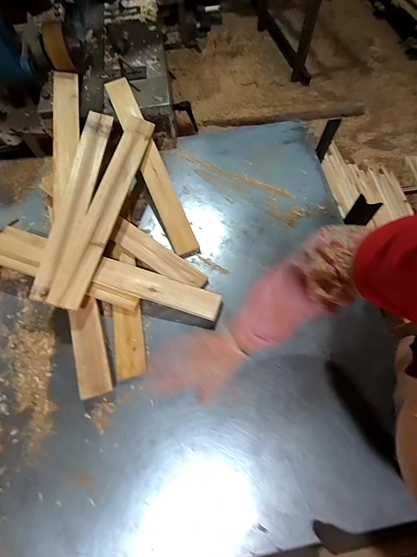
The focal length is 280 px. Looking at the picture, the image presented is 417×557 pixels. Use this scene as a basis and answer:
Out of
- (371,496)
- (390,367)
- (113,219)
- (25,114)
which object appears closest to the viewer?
(371,496)

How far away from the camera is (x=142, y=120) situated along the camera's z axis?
2.248 ft

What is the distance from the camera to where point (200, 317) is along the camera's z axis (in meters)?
0.591

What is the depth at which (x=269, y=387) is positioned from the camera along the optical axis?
0.546 m

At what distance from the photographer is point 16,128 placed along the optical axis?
758 millimetres

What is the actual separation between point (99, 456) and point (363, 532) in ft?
1.513

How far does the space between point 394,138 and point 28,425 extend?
2048mm

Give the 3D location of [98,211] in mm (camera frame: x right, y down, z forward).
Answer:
(-238, -146, 602)

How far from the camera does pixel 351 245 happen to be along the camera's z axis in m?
0.319

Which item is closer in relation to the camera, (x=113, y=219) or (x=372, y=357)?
(x=372, y=357)

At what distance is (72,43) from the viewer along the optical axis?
737mm

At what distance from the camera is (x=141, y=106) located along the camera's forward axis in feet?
2.459

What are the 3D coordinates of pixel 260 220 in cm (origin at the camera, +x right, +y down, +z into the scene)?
(13.0, -14.5, 69.6)

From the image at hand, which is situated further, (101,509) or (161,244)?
(161,244)

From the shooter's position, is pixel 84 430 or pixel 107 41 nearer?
pixel 84 430

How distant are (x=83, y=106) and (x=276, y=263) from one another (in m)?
0.631

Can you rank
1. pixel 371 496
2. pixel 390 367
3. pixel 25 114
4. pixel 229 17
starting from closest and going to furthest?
pixel 371 496, pixel 390 367, pixel 25 114, pixel 229 17

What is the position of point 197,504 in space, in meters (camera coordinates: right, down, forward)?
(-0.020, 0.390, 0.480)

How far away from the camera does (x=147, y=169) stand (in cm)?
68.1

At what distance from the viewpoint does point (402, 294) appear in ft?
0.819

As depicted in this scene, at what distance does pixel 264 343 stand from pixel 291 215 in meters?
0.377

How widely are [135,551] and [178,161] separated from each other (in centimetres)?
84.2

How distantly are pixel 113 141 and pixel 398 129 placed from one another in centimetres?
164.0
